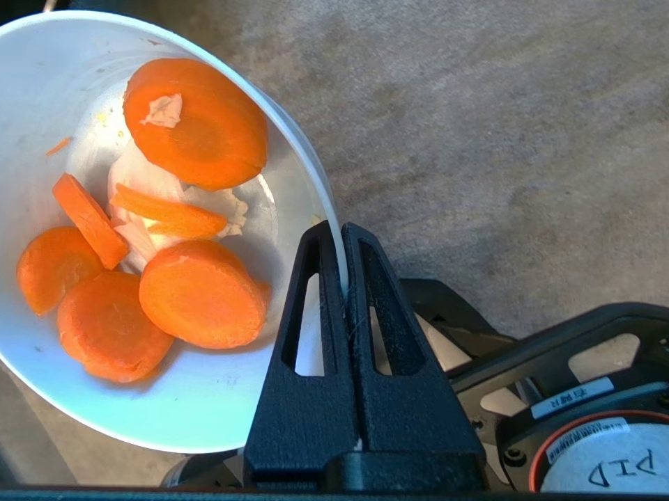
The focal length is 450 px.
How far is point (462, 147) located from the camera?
0.706 meters

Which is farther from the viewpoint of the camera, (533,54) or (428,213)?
(428,213)

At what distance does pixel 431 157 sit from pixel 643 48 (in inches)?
12.03

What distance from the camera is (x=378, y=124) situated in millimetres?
710

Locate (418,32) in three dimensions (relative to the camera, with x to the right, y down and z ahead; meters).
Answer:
(0.121, -0.316, 0.656)

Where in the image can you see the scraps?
(196, 125)

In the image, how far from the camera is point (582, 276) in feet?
2.475

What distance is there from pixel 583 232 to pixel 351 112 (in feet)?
1.346

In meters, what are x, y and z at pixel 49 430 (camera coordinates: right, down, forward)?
(-0.722, 0.457, 1.079)

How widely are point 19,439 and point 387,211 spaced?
1.128m

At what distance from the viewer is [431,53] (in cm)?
66.3

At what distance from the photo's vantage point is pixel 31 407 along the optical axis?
1057mm

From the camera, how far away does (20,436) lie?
1104mm

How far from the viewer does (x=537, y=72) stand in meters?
0.655

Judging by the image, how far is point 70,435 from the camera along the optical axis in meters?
1.072

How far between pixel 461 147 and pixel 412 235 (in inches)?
6.40

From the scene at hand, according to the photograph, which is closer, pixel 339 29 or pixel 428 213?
pixel 339 29
